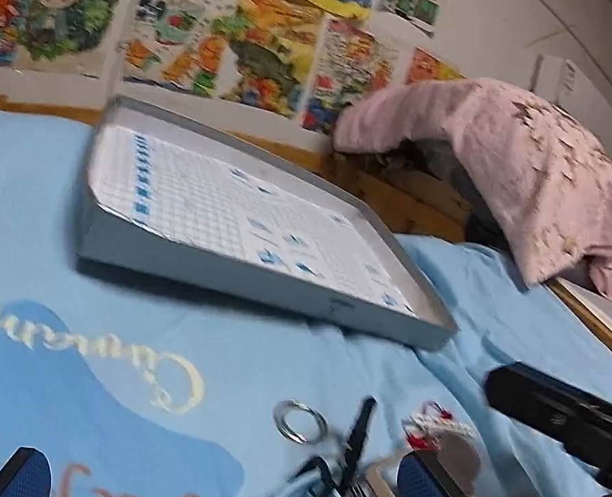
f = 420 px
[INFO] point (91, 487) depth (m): 0.118
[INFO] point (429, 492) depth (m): 0.086
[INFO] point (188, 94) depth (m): 1.096
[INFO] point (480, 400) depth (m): 0.314
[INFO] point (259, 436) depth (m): 0.199
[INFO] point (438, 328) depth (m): 0.364
